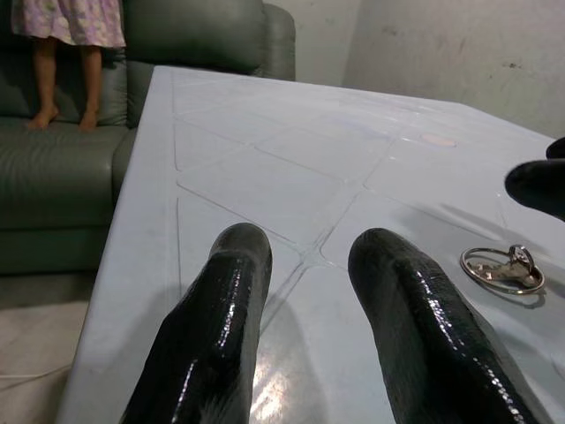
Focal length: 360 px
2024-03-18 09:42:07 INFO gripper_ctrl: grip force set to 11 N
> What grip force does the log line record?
The log line records a grip force of 11 N.
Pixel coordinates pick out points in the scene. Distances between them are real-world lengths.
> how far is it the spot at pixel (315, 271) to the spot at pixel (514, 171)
Looks like 11.1 cm.
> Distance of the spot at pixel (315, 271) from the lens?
About 18.5 cm.
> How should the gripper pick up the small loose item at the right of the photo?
Pinch it gently by its raised fitting.
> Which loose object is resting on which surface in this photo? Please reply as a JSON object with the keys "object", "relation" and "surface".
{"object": "metal ring with a small fitting attached", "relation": "on", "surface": "white table"}
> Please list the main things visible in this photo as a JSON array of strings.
["black gripper fingers", "white table", "metal ring with a small fitting", "green sofa", "bare legs and feet of a person", "floral garment", "wall"]
